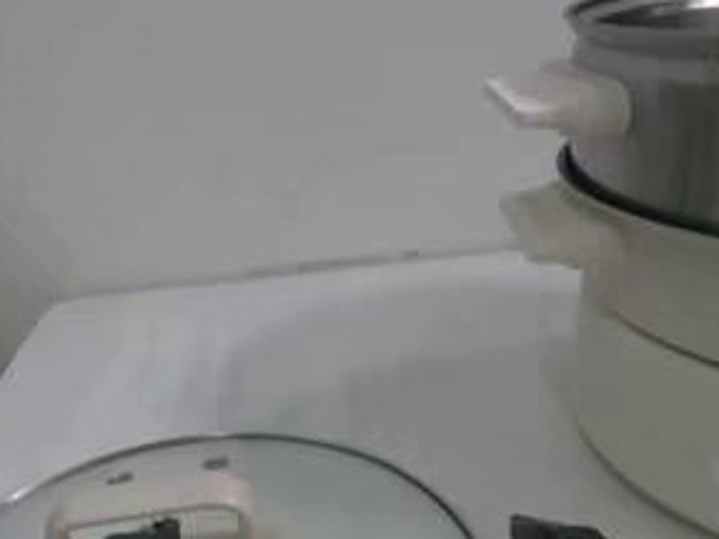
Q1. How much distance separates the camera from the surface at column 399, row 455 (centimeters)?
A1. approximately 45.7 centimeters

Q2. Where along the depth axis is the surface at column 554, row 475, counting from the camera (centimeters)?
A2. approximately 42.9 centimeters

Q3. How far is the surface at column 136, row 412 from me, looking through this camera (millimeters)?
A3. approximately 526 millimeters

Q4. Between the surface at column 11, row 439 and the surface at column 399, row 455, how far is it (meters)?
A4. approximately 0.249 meters

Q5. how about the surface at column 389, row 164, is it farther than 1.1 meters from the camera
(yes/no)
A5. no

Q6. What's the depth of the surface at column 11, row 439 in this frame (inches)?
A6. approximately 19.8 inches

